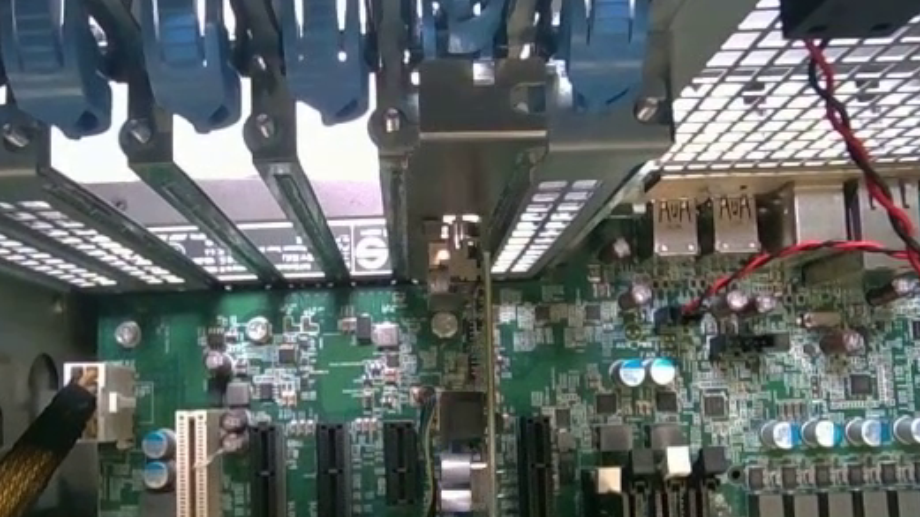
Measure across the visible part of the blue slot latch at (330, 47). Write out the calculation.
True size ≈ 1.1 cm
Edge pixels: (284, 52), (360, 45)
Apparent size = √((360 - 284)² + (52 - 45)²) = 76 px
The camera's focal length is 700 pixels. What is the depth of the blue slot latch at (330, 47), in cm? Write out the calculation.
Depth = focal length · true size / apparent size = 700 · 1.1 / 76 = 10.1 cm
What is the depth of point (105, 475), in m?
0.22
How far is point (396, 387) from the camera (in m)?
0.22
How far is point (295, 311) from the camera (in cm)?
22.1
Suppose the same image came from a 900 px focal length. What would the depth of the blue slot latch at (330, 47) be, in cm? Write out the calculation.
Depth = focal length · true size / apparent size = 900 · 1.1 / 76 = 13.0 cm
